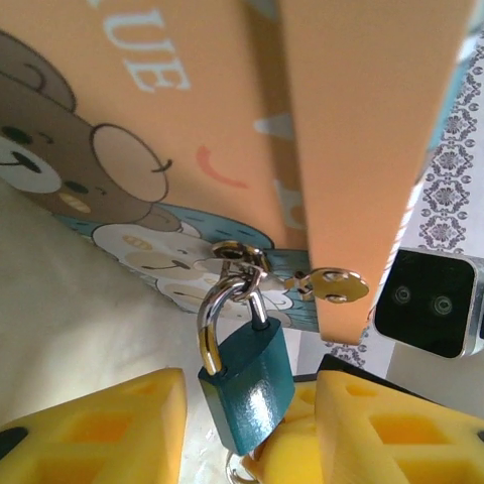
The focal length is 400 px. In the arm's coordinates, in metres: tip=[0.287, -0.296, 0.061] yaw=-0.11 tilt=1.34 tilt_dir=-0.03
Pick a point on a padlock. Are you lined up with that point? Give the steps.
Padlock: pixel (247, 387)
Going straight down, the gripper lands at: (225, 385)
Offset right in the picture ≈ 0.001 m
Offset up in the picture ≈ 0.000 m
Picture right, in the arm's axes = (cos(yaw), sin(yaw)) = (cos(-0.11), sin(-0.11)) = (0.994, -0.110)
Picture up, in the arm's axes = (-sin(yaw), cos(yaw)) = (0.110, 0.994)
Move = offset right × picture right + offset up × picture up = 0.001 × (0.994, -0.110) + 0.000 × (0.110, 0.994) = (0.001, 0.000) m
New position = tip + move = (0.287, -0.296) + (0.001, 0.000) = (0.288, -0.296) m
Length of the move = √(0.001² + 0.000²) = 0.001 m
Lined up (within 0.02 m)? 0.001 < 0.02, so yes
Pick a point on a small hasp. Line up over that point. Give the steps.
Small hasp: pixel (239, 257)
Going straight down, the gripper lands at: (225, 385)
Offset right in the picture ≈ 0.004 m
Offset up in the picture ≈ 0.033 m
Picture right, in the arm's axes = (cos(yaw), sin(yaw)) = (cos(-0.11), sin(-0.11)) = (0.994, -0.110)
Picture up, in the arm's axes = (-sin(yaw), cos(yaw)) = (0.110, 0.994)
Move = offset right × picture right + offset up × picture up = 0.004 × (0.994, -0.110) + 0.033 × (0.110, 0.994) = (0.008, 0.032) m
New position = tip + move = (0.287, -0.296) + (0.008, 0.032) = (0.295, -0.264) m
Length of the move = √(0.008² + 0.032²) = 0.033 m
Lined up before the move (within 0.02 m)? 0.033 ≥ 0.02, so no
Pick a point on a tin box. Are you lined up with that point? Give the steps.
Tin box: pixel (113, 121)
Going straight down, the gripper lands at: (225, 385)
Offset right in the picture ≈ -0.022 m
Offset up in the picture ≈ 0.063 m
Picture right, in the arm's axes = (cos(yaw), sin(yaw)) = (cos(-0.11), sin(-0.11)) = (0.994, -0.110)
Picture up, in the arm's axes = (-sin(yaw), cos(yaw)) = (0.110, 0.994)
Move = offset right × picture right + offset up × picture up = -0.022 × (0.994, -0.110) + 0.063 × (0.110, 0.994) = (-0.015, 0.065) m
New position = tip + move = (0.287, -0.296) + (-0.015, 0.065) = (0.272, -0.231) m
Length of the move = √((-0.015)² + 0.065²) = 0.067 m
Lined up (within 0.02 m)? 0.067 ≥ 0.02, so no
